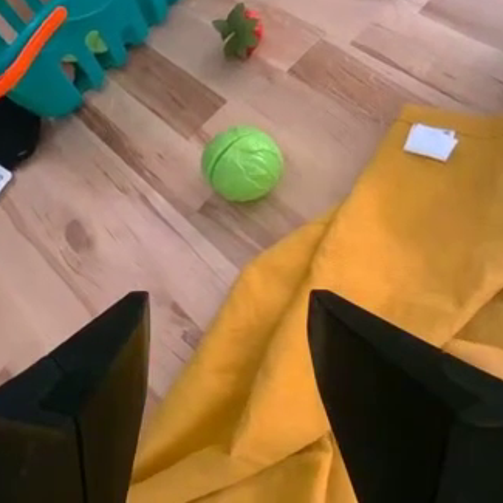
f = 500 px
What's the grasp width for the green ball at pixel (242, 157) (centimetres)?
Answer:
5.0 centimeters.
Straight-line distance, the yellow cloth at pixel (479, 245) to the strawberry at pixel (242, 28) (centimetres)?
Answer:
22.0 centimeters.
